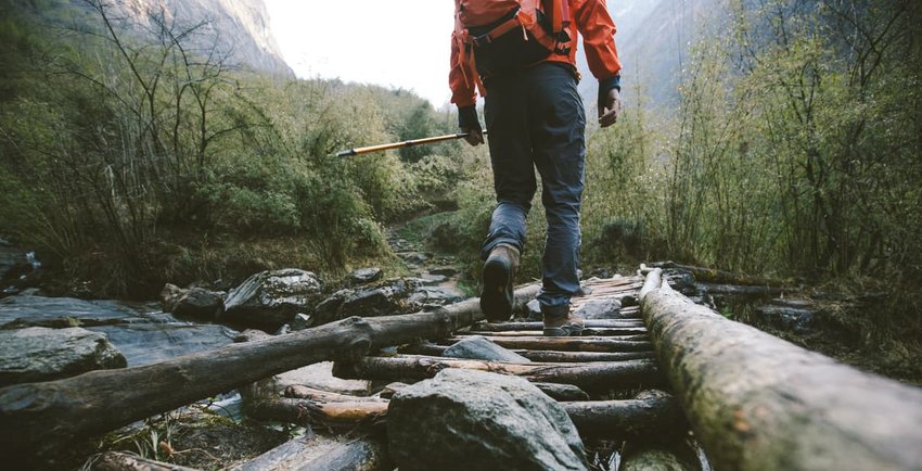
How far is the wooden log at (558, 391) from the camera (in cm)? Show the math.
Endpoints: (533, 383), (589, 399)
Physical span ≈ 21.2 cm
Span in pixels = √((589 - 533)² + (399 - 383)²) = 58 px
Focal length ≈ 400 px
Distance from the camera = focal length × physical span / span in pixels = 400 × 21.2 / 58 = 146.2 cm
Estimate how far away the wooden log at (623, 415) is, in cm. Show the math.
Endpoints: (572, 422), (683, 411)
Physical span ≈ 34.5 cm
Span in pixels = √((683 - 572)² + (422 - 411)²) = 112 px
Distance from the camera = focal length × physical span / span in pixels = 400 × 34.5 / 112 = 123.2 cm
